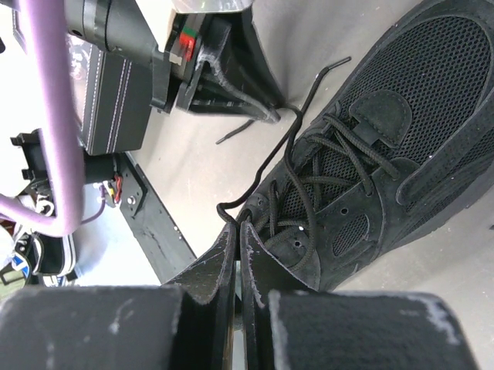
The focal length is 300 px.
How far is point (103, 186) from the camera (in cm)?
57.7
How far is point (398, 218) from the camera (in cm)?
16.5
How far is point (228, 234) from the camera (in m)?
0.122
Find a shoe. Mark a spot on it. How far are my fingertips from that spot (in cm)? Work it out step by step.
Where the fingertips would meet: at (239, 228), depth: about 14.9 cm
Shoe: at (395, 156), depth: about 14.7 cm
Ahead = object depth - fingertip depth = 14.7 - 14.9 = -0.2 cm
Right of the fingertips: about 7.6 cm
Down from the fingertips: about -3.6 cm
Total distance = sqrt(ahead^2 + right^2 + down^2) = sqrt((-0.2)^2 + 7.6^2 + (-3.6)^2) = 8.4 cm
